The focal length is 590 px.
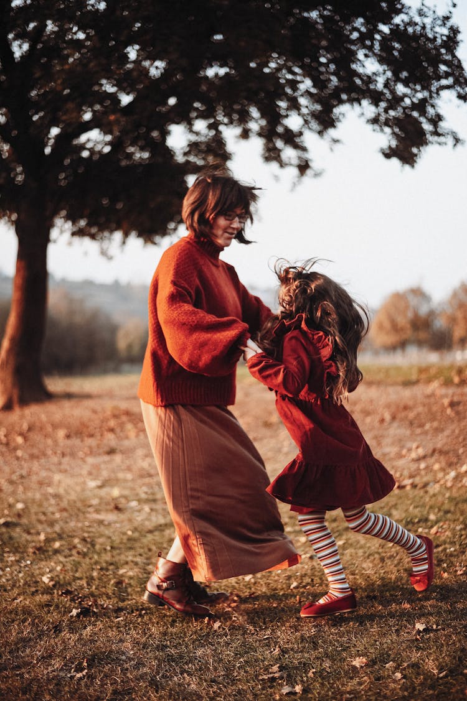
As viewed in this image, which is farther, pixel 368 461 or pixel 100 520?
pixel 100 520

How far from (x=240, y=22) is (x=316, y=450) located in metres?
7.43

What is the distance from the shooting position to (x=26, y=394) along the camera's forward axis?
11867 millimetres

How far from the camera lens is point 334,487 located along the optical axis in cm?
304

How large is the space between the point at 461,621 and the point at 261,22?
314 inches

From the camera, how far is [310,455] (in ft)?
9.88

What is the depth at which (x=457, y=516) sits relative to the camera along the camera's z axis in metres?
4.77

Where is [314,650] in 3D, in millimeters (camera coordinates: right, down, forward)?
(384, 1428, 2828)

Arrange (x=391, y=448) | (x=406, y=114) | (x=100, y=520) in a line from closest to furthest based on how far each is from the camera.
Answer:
(x=100, y=520) < (x=391, y=448) < (x=406, y=114)

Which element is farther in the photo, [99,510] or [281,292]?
[99,510]

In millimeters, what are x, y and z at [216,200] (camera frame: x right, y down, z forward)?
(-89, -808, 3199)

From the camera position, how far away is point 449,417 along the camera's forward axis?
7.87 m

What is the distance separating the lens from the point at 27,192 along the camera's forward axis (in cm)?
1152

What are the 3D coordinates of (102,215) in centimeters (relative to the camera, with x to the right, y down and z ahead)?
(-269, -277, 1220)

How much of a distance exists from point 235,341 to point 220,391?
0.48m

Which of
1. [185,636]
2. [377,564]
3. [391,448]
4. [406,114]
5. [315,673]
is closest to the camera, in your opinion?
[315,673]

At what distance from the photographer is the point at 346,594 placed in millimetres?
3117

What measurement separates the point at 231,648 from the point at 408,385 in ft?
27.9

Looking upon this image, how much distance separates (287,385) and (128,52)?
7.91 m

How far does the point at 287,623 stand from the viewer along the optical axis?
317 centimetres

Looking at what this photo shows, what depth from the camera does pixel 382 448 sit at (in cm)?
735

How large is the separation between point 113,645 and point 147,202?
9622mm

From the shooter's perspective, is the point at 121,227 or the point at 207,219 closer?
the point at 207,219
